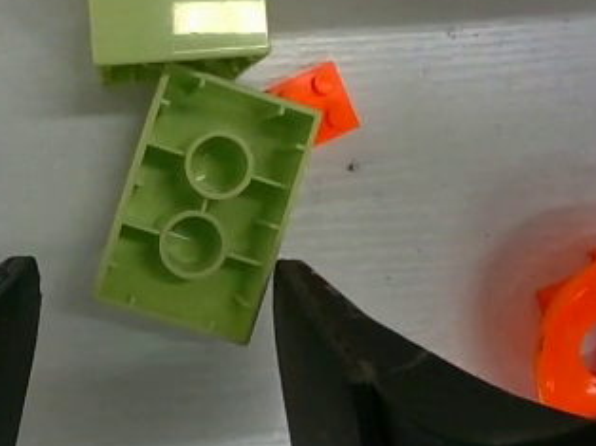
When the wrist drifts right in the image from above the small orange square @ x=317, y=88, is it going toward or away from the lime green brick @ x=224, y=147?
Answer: away from
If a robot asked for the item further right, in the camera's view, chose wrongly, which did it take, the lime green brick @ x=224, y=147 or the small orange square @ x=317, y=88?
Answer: the lime green brick
